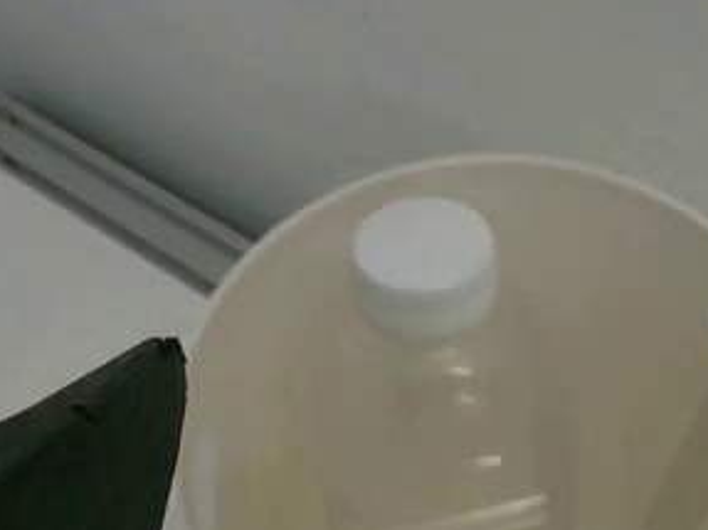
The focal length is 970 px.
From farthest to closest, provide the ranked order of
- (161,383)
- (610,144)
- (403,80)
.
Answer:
(403,80), (610,144), (161,383)

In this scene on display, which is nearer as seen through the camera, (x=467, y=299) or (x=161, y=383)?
(x=161, y=383)

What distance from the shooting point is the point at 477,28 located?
0.42 m

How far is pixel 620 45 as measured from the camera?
14.62 inches

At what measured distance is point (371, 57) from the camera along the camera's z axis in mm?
480

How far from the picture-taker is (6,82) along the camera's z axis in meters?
0.80

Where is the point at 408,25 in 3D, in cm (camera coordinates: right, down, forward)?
(2.6, -11.1, 44.7)

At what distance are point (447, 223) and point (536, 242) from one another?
36 millimetres

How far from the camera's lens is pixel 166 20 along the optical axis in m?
0.58

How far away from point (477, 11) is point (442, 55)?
0.123 ft

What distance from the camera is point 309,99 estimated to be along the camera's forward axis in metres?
0.54

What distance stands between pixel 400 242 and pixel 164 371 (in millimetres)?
201

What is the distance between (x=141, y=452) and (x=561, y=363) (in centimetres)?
27.4

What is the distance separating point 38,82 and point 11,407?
0.967 feet

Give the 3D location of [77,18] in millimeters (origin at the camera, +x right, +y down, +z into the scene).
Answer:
(-179, -162, 654)

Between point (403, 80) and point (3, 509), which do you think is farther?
point (403, 80)

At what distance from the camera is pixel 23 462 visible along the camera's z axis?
10.0 cm

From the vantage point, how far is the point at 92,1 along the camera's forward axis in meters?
0.63

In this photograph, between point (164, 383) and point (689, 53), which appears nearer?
point (164, 383)

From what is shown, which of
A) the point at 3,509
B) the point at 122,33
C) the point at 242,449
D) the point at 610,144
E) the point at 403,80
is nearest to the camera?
the point at 3,509

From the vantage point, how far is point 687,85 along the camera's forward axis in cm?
36.2

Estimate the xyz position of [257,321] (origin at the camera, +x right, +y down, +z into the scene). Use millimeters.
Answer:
(-30, 18, 322)

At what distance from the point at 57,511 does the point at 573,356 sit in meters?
0.30
